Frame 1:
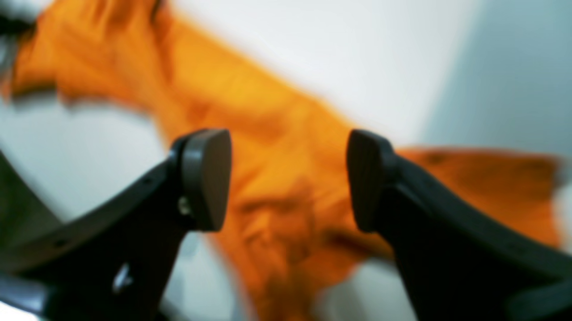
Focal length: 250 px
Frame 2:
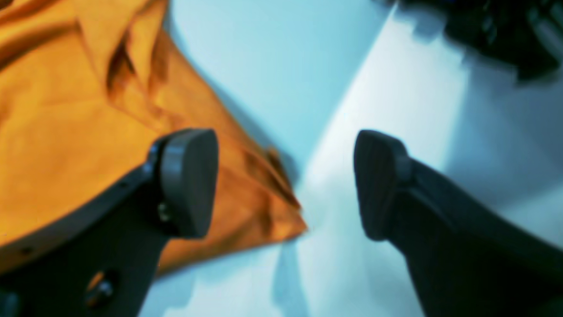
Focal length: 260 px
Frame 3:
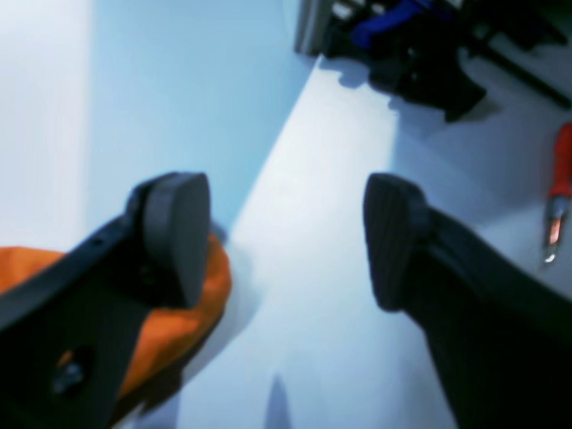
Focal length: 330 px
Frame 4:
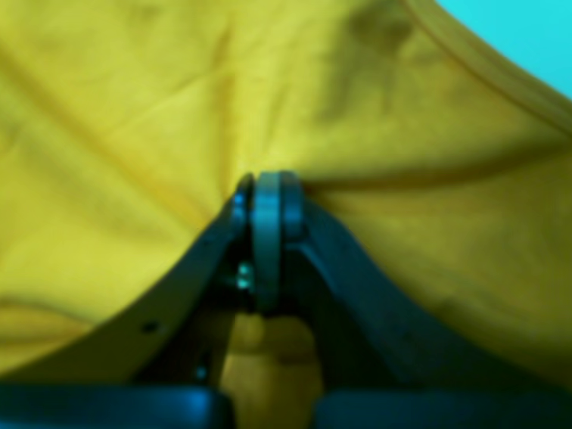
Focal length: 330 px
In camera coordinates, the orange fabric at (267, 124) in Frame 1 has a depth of 0.220m.
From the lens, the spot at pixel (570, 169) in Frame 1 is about 0.177m away.
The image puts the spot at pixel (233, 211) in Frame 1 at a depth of 0.209m.
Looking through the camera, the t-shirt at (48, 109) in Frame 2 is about 0.182m away.
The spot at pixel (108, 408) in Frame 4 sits 0.036m from the camera.
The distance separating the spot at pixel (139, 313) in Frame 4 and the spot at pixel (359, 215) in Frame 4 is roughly 0.082m.
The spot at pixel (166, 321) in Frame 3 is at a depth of 0.183m.
